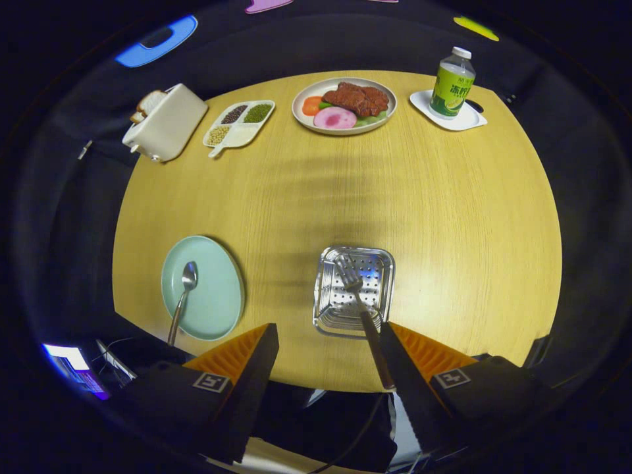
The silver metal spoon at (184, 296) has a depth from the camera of fourteen inches.
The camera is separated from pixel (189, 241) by fourteen inches.
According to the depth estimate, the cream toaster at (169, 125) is fifteen inches from the camera.
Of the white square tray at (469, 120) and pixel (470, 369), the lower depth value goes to pixel (470, 369).
